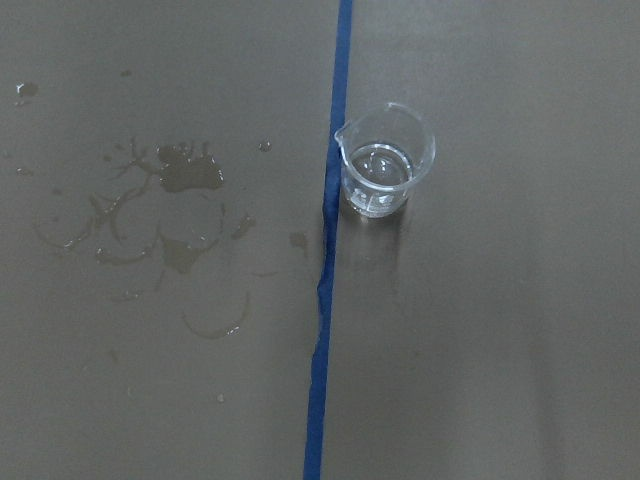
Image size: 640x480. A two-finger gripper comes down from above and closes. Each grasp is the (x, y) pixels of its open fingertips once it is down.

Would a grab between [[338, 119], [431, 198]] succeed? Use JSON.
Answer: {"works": true}

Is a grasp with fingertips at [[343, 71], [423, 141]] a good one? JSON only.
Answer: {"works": false, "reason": "finger_hits_object"}

